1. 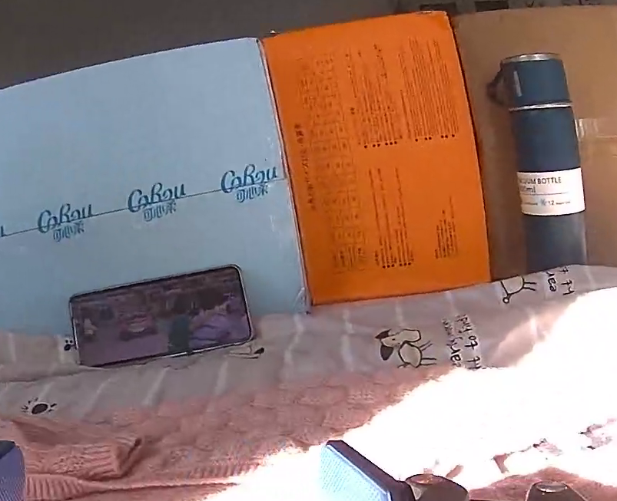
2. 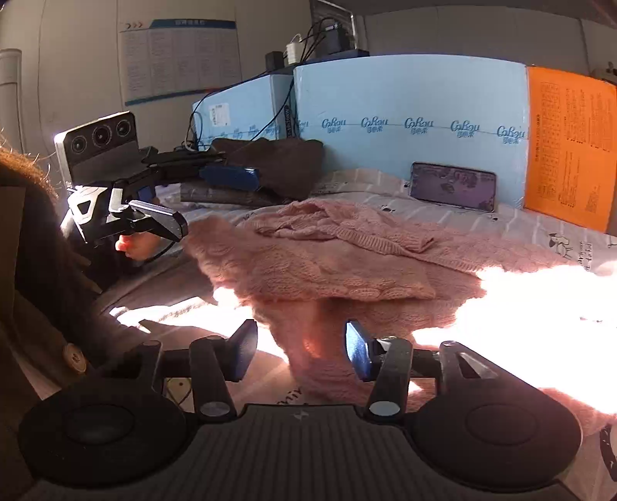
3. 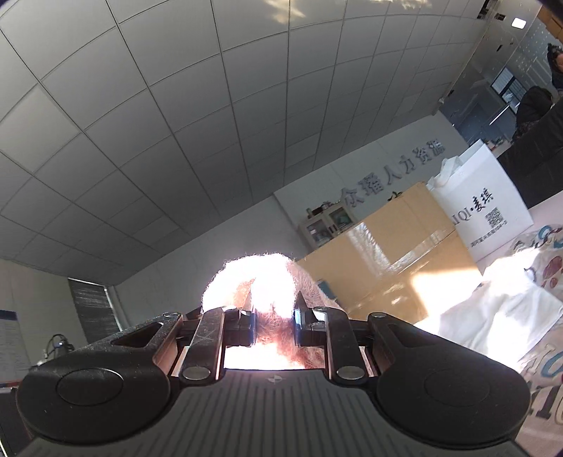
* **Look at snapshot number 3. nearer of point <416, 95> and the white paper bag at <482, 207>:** The white paper bag at <482, 207>
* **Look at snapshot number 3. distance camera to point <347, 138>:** 408.6 cm
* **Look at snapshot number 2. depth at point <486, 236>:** 30.1 cm
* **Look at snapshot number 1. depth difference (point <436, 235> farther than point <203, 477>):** 33.4 cm
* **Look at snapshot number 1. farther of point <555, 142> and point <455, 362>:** Point <555, 142>
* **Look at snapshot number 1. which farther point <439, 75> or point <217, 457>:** Point <439, 75>
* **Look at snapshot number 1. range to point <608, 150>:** 55.2 cm
